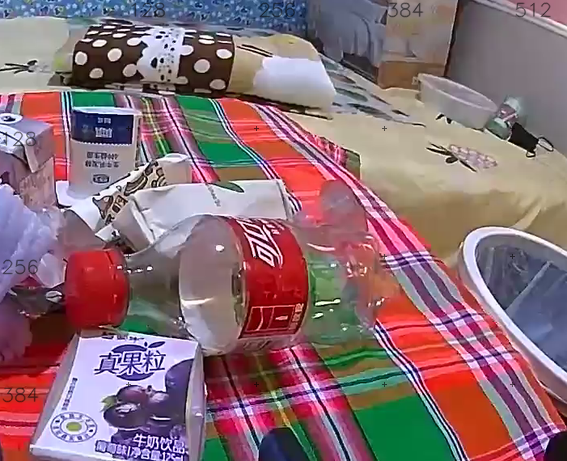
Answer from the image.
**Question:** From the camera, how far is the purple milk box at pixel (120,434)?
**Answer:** 5.3 inches

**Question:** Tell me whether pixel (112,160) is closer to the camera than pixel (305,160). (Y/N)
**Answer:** Y

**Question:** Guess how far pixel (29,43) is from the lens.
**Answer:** 40.9 inches

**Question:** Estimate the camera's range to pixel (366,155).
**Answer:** 31.3 inches

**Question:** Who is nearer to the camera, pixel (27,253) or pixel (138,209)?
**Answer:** pixel (27,253)

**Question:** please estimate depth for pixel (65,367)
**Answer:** 6.2 inches

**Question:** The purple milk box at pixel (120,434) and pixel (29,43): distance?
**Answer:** 46.3 inches

